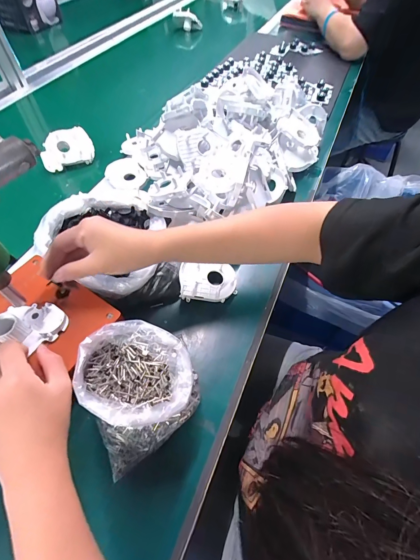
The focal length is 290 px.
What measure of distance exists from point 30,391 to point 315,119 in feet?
2.127

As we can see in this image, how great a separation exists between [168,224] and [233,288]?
142mm

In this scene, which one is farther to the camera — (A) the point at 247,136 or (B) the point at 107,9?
(B) the point at 107,9

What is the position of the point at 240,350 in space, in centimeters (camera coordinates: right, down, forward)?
(4.0, 9.3, 38.0)

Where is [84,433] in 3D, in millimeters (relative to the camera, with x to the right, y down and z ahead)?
(-131, 161, 303)

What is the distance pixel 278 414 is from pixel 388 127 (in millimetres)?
1149

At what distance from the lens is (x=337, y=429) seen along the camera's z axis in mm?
226

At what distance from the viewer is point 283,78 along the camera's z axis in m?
0.765

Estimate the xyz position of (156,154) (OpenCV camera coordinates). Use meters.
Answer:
(-0.107, -0.251, 0.561)

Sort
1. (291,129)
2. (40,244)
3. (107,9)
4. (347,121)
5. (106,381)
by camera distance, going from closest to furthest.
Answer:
(106,381), (40,244), (291,129), (347,121), (107,9)

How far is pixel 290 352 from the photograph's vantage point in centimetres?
55.9

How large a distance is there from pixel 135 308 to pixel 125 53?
3.426ft

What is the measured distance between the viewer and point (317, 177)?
0.555 m

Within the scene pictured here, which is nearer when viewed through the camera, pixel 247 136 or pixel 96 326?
pixel 96 326

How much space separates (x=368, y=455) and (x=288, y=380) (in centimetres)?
18.9

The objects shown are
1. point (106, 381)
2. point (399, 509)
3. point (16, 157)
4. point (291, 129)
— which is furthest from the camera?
point (291, 129)

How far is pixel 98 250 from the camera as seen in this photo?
11.53 inches

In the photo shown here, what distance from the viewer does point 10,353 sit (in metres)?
0.253

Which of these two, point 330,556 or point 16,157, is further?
point 16,157

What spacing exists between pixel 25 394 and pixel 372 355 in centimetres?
28.1

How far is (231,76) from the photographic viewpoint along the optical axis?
73.2 centimetres

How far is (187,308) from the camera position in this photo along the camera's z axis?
0.404 metres

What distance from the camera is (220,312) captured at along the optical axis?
408 millimetres
